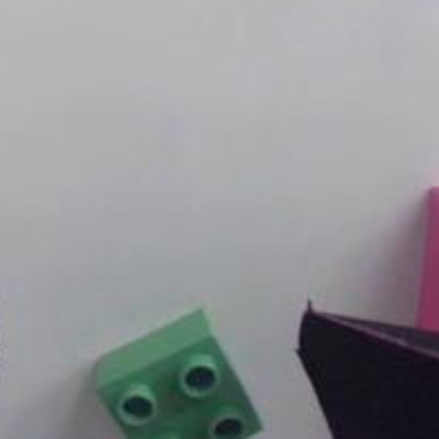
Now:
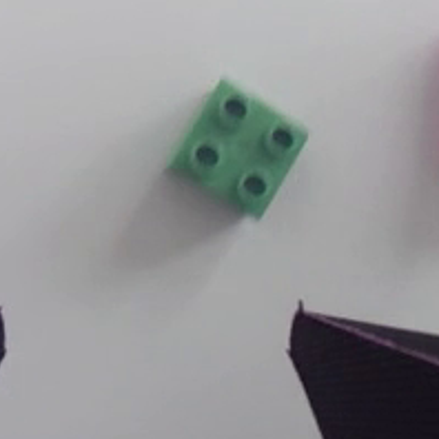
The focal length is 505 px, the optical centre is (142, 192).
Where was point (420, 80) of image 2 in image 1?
[371, 280]
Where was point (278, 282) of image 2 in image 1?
out of view
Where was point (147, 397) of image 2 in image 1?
out of view
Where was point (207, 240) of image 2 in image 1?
out of view
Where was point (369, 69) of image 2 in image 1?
[298, 285]
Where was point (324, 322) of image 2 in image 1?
on the gripper
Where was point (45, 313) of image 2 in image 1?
out of view
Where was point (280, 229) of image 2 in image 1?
out of view
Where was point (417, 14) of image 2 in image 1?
[372, 185]
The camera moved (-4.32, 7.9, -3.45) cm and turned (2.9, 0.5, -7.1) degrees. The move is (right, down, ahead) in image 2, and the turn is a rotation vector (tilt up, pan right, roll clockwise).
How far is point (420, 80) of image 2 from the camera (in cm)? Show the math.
In image 1: (371, 280)
Lens distortion: too large to triangulate
Depth by eye ~ 16.1 cm
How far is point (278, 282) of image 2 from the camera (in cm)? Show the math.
In image 1: out of view, so can't triangulate
Depth by eye ~ 16.3 cm
